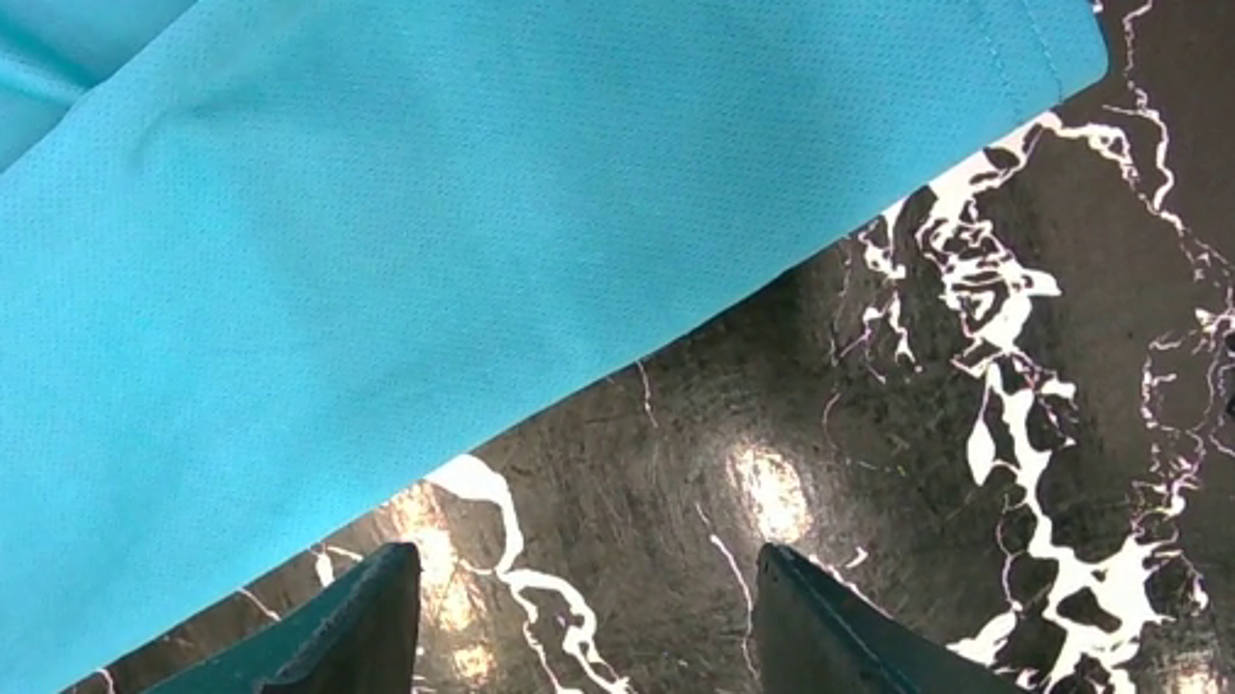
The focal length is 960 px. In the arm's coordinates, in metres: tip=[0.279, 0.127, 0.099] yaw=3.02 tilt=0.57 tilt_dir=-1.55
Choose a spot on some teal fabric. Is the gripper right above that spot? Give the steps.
Teal fabric: at (370, 189)
Where the gripper would land: (619, 412)
Offset right in the image ≈ -0.055 m
Offset up in the image ≈ 0.054 m
Image right, in the arm's axes = (cos(yaw), sin(yaw)) = (cos(3.02), sin(3.02)) = (-0.993, 0.121)
Image up, in the arm's axes = (-sin(yaw), cos(yaw)) = (-0.121, -0.993)
Move = offset right × image right + offset up × image up = -0.055 × (-0.993, 0.121) + 0.054 × (-0.121, -0.993) = (0.048, -0.060) m
Target = tip + move = (0.279, 0.127) + (0.048, -0.060) = (0.327, 0.067) m
Distance to move = √(0.048² + (-0.060)²) = 0.077 m
Lined up (within 0.02 m)? 0.077 ≥ 0.02, so no
